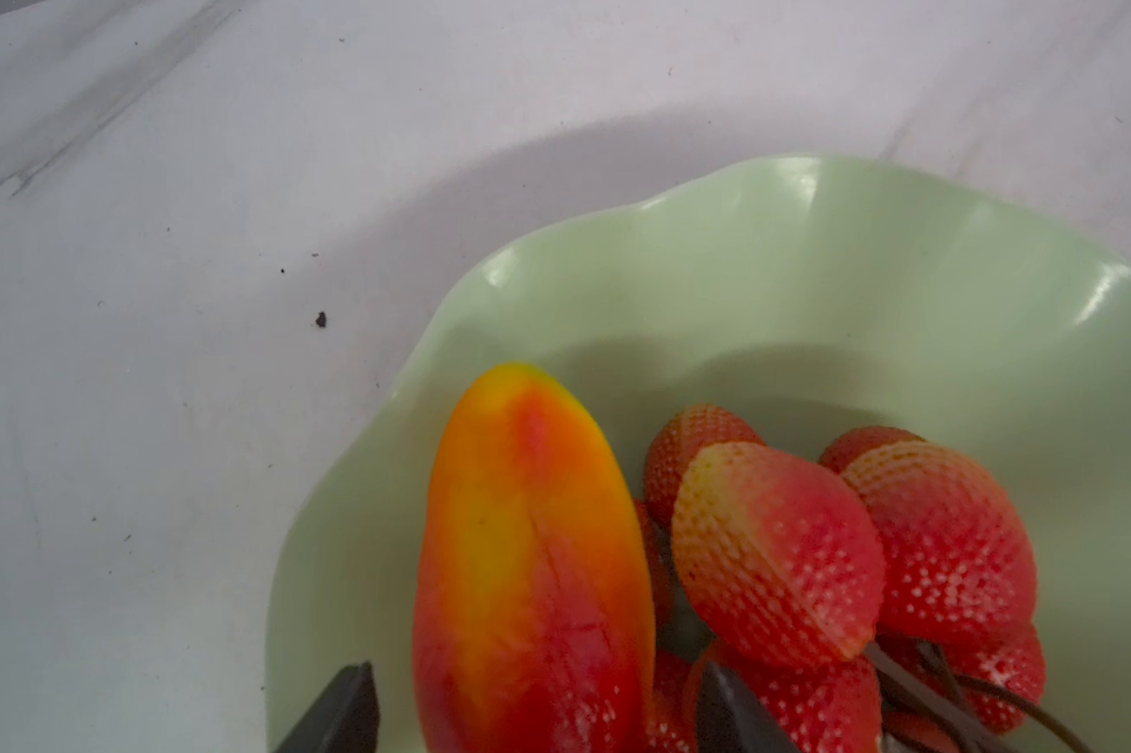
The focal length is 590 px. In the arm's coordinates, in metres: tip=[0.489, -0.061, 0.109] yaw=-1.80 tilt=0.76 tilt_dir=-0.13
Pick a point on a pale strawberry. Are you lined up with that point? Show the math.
Pale strawberry: at (777, 550)
Where the gripper would land if lowered vertically: (537, 706)
Gap right in the image ≈ 0.040 m
Gap up in the image ≈ 0.023 m
Image right, in the arm's axes = (cos(yaw), sin(yaw)) = (cos(-1.80), sin(-1.80)) = (-0.227, -0.974)
Image up, in the arm's axes = (-sin(yaw), cos(yaw)) = (0.974, -0.227)
Move = gap right · image right + gap up · image up = 0.040 · (-0.227, -0.974) + 0.023 · (0.974, -0.227) = (0.013, -0.044) m
Goal = tip + move = (0.489, -0.061) + (0.013, -0.044) = (0.502, -0.105) m
Length of the move = √(0.013² + (-0.044)²) = 0.046 m
Lined up (within 0.02 m)? 0.046 ≥ 0.02, so no
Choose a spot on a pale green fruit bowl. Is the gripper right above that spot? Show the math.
Pale green fruit bowl: at (824, 294)
Where the gripper would land if lowered vertically: (537, 706)
Gap right in the image ≈ 0.071 m
Gap up in the image ≈ 0.082 m
Image right, in the arm's axes = (cos(yaw), sin(yaw)) = (cos(-1.80), sin(-1.80)) = (-0.227, -0.974)
Image up, in the arm's axes = (-sin(yaw), cos(yaw)) = (0.974, -0.227)
Move = gap right · image right + gap up · image up = 0.071 · (-0.227, -0.974) + 0.082 · (0.974, -0.227) = (0.064, -0.088) m
Goal = tip + move = (0.489, -0.061) + (0.064, -0.088) = (0.553, -0.149) m
Length of the move = √(0.064² + (-0.088)²) = 0.109 m
Lined up (within 0.02 m)? 0.109 ≥ 0.02, so no
